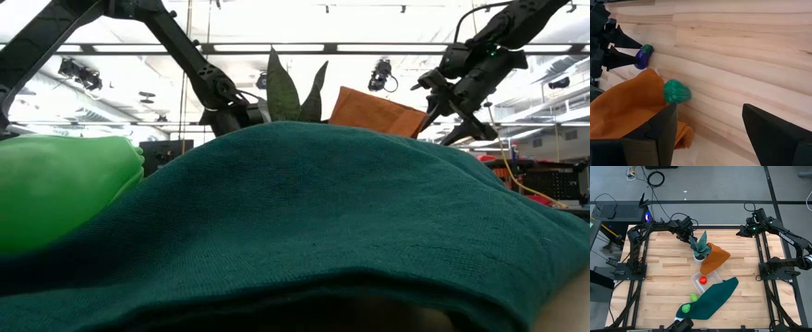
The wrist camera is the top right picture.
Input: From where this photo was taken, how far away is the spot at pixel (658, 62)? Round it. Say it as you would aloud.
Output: Thirty-nine centimetres
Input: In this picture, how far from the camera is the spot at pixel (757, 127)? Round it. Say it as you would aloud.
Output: Nine centimetres
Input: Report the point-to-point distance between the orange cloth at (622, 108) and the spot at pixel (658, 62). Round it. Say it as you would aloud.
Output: Seventeen centimetres
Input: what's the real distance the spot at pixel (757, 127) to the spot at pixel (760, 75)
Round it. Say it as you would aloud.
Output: Sixteen centimetres
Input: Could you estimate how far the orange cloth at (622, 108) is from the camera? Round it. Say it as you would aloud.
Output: Twenty-six centimetres
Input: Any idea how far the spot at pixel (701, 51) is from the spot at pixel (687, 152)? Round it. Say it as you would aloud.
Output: Twenty-three centimetres
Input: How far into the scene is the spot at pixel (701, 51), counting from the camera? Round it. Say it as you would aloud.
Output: Thirty centimetres
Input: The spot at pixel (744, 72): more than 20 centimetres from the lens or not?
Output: Yes
